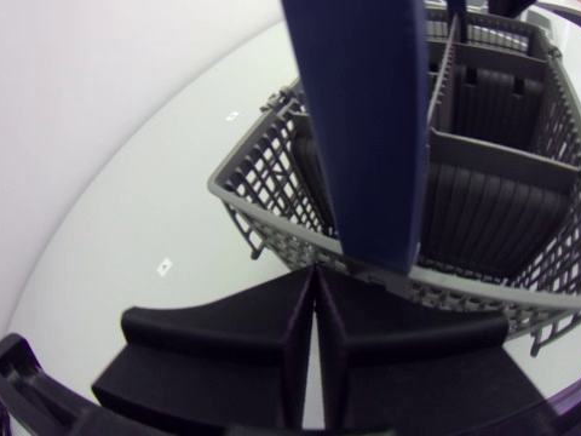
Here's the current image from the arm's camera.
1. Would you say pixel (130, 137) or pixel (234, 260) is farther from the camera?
pixel (130, 137)
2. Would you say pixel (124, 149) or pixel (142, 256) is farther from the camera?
pixel (124, 149)
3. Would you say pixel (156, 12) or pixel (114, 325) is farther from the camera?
pixel (156, 12)
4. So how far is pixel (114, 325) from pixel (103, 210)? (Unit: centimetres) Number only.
21.8
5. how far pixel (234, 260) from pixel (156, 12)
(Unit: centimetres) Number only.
57.0
